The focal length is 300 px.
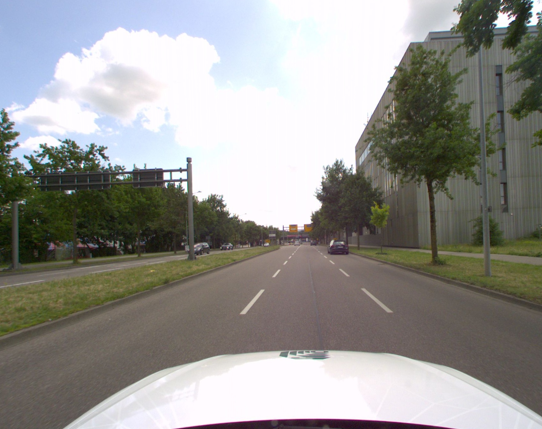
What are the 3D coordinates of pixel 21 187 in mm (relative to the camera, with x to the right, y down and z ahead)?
(-14806, -1510, 19750)

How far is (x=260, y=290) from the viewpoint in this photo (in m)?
8.82

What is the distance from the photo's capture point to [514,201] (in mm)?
31333

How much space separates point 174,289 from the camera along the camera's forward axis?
953 centimetres

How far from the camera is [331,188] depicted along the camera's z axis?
1637 inches

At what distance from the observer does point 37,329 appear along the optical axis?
5125mm

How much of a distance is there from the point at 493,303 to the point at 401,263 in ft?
29.9

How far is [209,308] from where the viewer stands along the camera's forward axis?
6.68m

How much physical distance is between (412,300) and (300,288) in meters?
3.38

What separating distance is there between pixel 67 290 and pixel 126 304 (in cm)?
303

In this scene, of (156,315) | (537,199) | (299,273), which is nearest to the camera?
(156,315)

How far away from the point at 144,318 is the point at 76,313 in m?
1.25

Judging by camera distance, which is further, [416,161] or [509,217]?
[509,217]

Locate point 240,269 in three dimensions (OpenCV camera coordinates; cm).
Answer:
(-147, 279, 1541)

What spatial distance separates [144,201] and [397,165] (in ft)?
93.7

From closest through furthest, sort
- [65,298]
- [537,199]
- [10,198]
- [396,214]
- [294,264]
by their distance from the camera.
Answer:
[65,298] → [294,264] → [10,198] → [537,199] → [396,214]

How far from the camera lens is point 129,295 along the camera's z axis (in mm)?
7699

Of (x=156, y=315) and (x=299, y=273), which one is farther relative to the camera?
(x=299, y=273)

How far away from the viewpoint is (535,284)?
7.36 meters

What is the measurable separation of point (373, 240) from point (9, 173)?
50.4 meters

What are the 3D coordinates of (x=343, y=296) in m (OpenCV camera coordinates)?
(1.89, 2.10, 7.49)

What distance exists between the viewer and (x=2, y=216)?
36.3 metres

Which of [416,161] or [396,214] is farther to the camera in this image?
[396,214]
